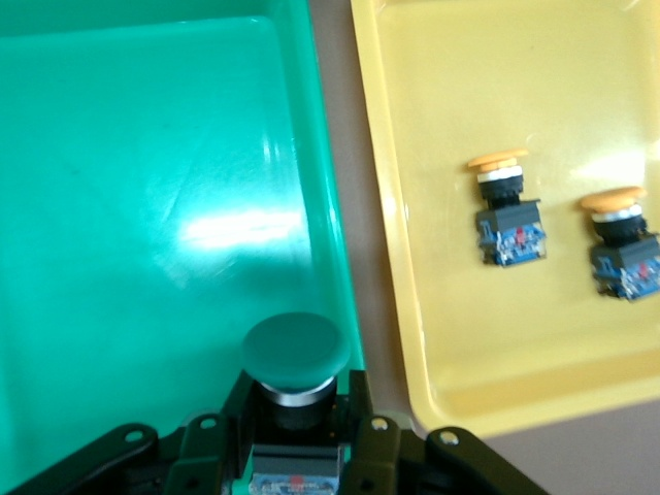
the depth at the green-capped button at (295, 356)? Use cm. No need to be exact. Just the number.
14

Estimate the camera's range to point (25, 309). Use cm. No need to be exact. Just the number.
26

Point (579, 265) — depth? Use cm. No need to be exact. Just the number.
31

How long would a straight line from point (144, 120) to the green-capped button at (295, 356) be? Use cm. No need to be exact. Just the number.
21

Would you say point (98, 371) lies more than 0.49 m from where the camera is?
No.

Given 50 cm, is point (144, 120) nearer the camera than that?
Yes.

